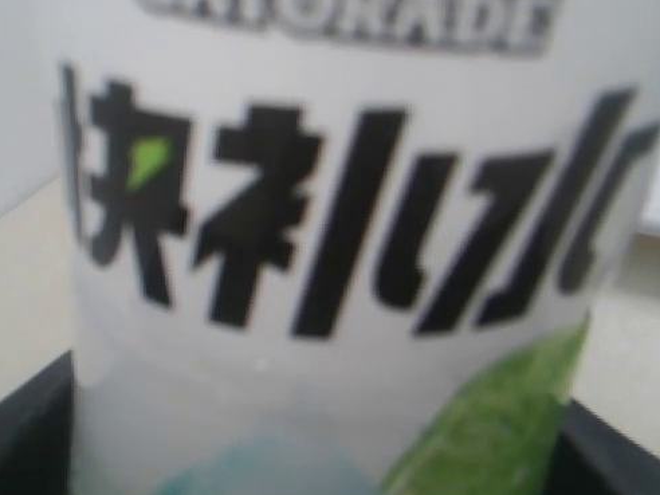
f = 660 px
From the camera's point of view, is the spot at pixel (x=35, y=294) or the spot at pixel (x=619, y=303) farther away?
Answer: The spot at pixel (x=35, y=294).
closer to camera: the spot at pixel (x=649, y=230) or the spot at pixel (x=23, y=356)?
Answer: I'd say the spot at pixel (x=649, y=230).
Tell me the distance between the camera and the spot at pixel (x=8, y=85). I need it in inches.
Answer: Somewhere near 11.9 inches.
